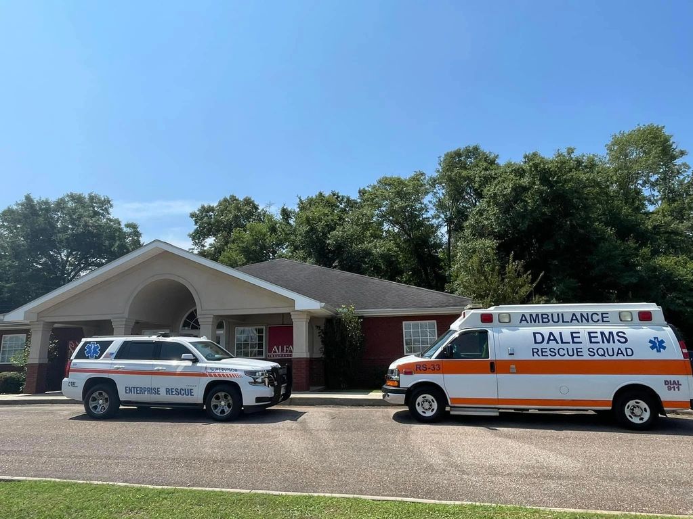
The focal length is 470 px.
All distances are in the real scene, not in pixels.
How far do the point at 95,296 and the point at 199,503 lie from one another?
47.8 feet

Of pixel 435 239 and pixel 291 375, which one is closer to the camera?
pixel 291 375

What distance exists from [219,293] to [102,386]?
5.53 m

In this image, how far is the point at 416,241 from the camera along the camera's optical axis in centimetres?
4050

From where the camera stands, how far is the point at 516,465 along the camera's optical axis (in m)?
6.71

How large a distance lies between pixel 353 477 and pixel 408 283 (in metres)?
34.7

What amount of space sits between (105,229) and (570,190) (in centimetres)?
4836

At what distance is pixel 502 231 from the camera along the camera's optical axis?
26719 millimetres

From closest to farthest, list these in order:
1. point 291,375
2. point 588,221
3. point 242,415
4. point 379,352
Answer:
point 242,415, point 291,375, point 379,352, point 588,221

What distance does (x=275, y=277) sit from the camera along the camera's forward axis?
21016mm

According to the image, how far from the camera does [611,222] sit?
1115 inches

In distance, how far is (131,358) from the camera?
11.3 m

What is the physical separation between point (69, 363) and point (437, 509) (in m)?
10.4

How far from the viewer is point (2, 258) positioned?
47.3 metres

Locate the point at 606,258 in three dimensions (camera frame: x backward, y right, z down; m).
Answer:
(-23.88, 13.34, -0.07)

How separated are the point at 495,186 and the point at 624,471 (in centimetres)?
2284

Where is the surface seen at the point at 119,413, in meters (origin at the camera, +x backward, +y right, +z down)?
(-11.84, -5.77, 3.91)

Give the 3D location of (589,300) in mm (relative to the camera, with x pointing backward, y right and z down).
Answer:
(-25312, 13225, 2247)

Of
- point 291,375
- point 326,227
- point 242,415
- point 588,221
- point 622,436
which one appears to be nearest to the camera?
point 622,436

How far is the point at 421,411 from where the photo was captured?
10133 mm

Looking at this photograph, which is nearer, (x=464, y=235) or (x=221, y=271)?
(x=221, y=271)

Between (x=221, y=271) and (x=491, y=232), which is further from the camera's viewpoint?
(x=491, y=232)

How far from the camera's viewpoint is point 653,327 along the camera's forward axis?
9.81 metres
